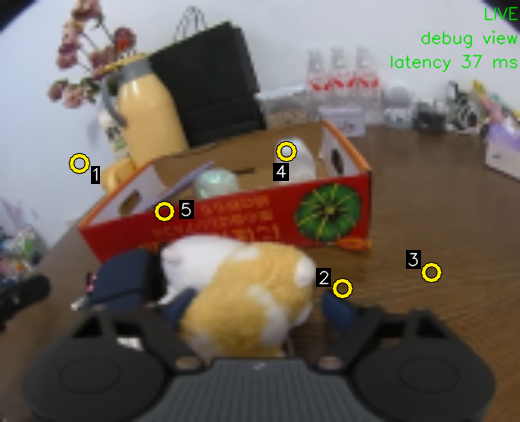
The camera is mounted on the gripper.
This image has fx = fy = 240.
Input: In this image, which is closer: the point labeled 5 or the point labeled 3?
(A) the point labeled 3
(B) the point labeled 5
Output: A
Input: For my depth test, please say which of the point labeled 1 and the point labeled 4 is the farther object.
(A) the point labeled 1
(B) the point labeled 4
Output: A
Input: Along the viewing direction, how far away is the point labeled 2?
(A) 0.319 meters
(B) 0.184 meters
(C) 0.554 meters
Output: B
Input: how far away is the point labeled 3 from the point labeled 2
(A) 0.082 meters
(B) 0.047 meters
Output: A
